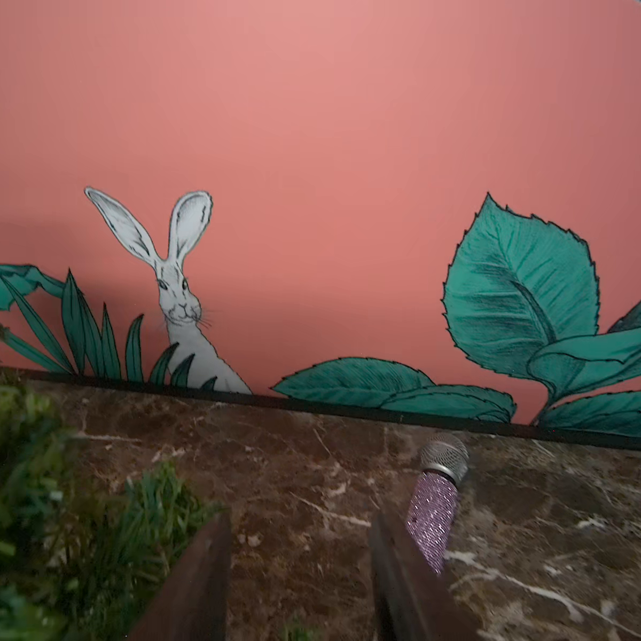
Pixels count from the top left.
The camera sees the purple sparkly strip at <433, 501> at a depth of 35.4 cm.
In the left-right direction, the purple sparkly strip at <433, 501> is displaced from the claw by 13.5 cm right.
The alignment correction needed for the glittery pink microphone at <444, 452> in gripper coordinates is 15.9 cm right and 19.6 cm down.
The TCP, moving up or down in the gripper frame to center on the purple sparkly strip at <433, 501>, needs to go 21.2 cm down.
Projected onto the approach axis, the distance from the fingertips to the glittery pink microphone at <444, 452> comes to 23.0 cm.
